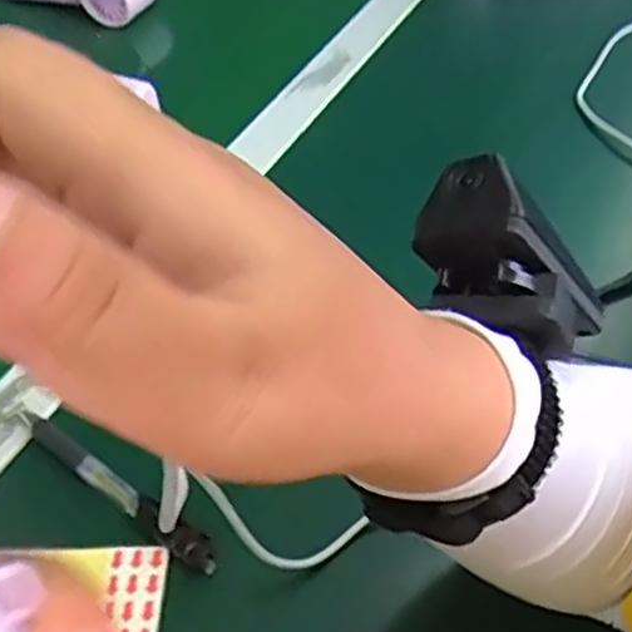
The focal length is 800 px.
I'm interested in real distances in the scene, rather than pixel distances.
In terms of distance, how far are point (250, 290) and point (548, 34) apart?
2.377 feet

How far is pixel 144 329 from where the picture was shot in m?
0.119

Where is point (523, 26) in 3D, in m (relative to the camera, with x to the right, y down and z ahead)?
(0.203, -0.283, 0.778)

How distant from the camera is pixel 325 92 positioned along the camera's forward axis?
639mm

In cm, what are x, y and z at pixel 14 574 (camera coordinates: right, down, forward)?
(-4.5, 3.9, 12.3)

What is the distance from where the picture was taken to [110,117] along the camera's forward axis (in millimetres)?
135

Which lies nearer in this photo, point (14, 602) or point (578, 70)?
point (14, 602)

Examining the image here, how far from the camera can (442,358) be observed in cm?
17.5

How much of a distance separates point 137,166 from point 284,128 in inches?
19.34

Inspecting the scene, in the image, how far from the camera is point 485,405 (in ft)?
0.607

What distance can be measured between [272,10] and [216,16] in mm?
95

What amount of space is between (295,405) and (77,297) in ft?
0.145

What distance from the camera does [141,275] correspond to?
0.121 metres

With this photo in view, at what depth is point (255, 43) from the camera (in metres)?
1.066

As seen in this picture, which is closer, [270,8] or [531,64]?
[531,64]

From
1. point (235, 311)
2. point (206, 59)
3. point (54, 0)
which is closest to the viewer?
point (235, 311)

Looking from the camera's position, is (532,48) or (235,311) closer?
(235,311)

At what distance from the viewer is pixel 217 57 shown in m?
1.111

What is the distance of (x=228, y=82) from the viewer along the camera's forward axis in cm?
113.4

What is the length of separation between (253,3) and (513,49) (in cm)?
38.1

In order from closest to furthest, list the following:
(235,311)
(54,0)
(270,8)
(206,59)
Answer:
(235,311)
(54,0)
(270,8)
(206,59)

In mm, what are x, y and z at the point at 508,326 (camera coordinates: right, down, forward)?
(53, 3, 219)

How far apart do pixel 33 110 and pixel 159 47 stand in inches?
26.95
